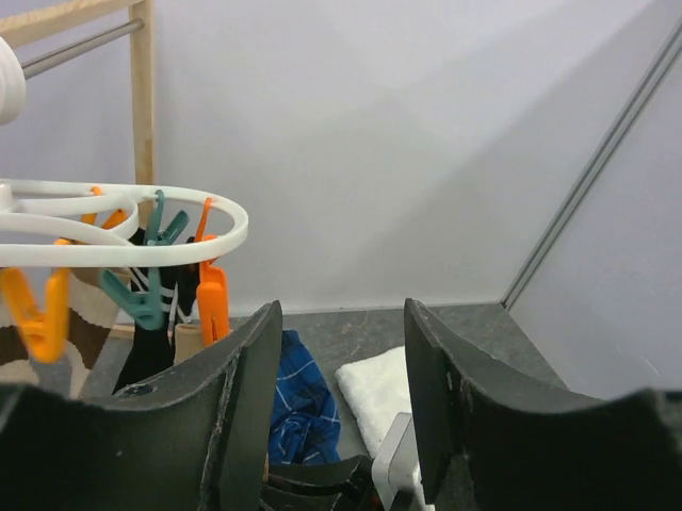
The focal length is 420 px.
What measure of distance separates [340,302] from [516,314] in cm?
54.0

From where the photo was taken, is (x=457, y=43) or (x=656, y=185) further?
(x=656, y=185)

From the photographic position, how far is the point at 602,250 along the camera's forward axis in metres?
0.955

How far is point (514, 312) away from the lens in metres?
1.207

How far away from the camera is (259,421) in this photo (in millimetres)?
107

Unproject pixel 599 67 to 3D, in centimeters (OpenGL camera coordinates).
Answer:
(50.4, 38.0, -82.4)

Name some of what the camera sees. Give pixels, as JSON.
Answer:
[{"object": "white hanger", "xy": [107, 253]}]

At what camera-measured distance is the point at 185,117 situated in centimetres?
65.1

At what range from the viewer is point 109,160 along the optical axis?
65.4 cm

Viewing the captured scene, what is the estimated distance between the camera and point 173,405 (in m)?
0.061

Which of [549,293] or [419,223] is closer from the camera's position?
[419,223]

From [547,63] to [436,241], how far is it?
0.423 meters

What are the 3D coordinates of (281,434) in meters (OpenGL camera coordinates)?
(-0.095, -0.259, -0.606)

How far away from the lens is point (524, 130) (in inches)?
34.01

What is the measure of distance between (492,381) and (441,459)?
2.4cm

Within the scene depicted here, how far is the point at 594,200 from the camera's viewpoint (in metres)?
0.975

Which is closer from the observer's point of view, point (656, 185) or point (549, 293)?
point (656, 185)

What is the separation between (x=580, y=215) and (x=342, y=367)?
688mm
